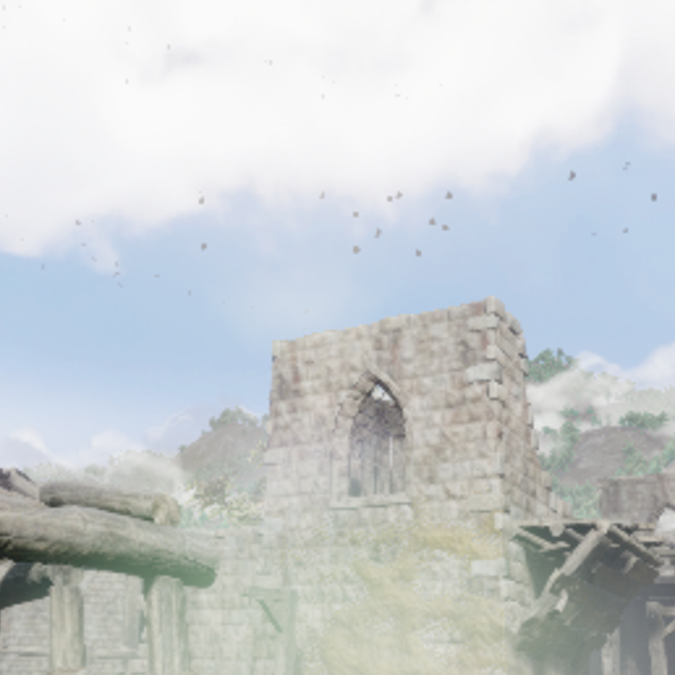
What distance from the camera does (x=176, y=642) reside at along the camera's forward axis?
27.0 feet

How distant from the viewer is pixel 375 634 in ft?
57.5

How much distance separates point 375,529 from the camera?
18432mm

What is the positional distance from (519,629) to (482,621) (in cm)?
77

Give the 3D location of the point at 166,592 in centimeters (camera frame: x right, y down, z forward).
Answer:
(-178, 267, 844)

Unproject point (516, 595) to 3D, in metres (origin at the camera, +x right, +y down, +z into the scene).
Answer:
(3.66, 5.41, 17.17)

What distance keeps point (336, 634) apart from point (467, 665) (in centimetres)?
306

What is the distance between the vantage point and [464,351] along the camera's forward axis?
18924 mm

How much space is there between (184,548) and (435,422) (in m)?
10.6

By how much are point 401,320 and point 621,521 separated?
21.9ft

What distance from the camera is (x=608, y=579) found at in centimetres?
1816

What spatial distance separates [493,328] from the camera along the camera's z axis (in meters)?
18.8

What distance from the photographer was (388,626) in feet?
57.2

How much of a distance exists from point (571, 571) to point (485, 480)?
2463 millimetres

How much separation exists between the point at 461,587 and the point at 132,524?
33.7ft

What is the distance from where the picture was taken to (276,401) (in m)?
21.2

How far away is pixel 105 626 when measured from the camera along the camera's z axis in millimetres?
27327

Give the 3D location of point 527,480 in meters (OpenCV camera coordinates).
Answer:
(4.25, 3.33, 19.00)
